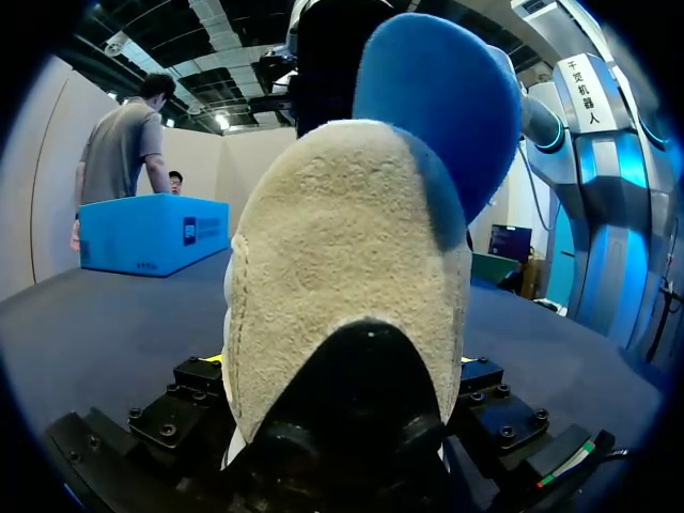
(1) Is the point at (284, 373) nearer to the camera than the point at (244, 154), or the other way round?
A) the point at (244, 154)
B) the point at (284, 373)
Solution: B)
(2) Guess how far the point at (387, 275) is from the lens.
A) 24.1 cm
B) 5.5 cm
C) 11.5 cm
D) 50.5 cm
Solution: B)
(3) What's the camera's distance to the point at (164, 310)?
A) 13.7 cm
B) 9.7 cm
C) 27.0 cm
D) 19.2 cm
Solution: D)
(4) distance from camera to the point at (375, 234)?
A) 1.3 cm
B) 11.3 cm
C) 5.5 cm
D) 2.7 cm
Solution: C)
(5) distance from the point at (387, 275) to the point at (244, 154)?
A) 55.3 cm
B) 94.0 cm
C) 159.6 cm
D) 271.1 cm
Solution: D)
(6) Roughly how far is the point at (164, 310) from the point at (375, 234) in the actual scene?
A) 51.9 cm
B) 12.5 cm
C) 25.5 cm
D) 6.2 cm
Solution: C)
